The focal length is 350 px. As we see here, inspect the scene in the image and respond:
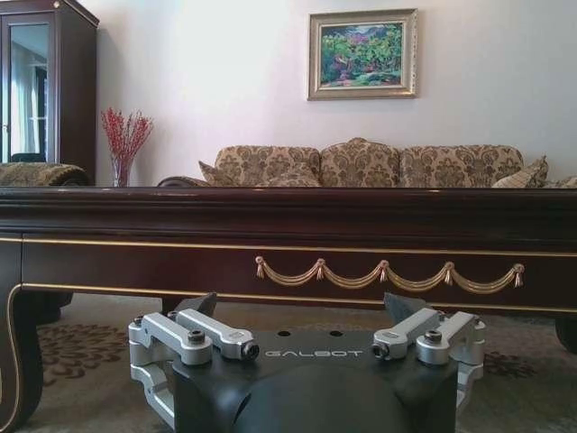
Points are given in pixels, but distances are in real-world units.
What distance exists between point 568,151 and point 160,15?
10.449ft

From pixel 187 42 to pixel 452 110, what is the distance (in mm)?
2081

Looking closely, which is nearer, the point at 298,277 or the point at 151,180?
the point at 298,277

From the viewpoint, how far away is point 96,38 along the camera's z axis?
2851mm

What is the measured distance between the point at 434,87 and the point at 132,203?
2.48 metres

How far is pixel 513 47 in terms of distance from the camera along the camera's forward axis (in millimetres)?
2423

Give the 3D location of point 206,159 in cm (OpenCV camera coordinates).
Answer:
(-60.8, -46.5, 275.9)

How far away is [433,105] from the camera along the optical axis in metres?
2.51

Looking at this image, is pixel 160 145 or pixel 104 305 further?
pixel 160 145

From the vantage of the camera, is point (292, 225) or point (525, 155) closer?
point (292, 225)

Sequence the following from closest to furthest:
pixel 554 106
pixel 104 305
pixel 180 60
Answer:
1. pixel 104 305
2. pixel 554 106
3. pixel 180 60

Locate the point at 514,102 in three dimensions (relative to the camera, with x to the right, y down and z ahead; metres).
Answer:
(1.606, -0.809, 2.422)

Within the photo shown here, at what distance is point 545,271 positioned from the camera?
0.56m

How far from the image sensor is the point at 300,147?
7.915ft

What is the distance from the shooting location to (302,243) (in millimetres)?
615

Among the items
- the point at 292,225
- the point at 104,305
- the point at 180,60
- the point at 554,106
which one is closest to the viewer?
the point at 292,225

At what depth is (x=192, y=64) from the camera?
276.9 centimetres

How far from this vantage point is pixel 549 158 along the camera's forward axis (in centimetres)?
237.1

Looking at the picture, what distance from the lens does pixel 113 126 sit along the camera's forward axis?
2600mm

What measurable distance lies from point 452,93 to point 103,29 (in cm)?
279.3

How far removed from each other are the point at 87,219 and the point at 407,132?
7.689ft

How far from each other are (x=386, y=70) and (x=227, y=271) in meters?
2.40

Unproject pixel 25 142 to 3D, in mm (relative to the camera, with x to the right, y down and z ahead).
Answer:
(-1916, -568, 2591)
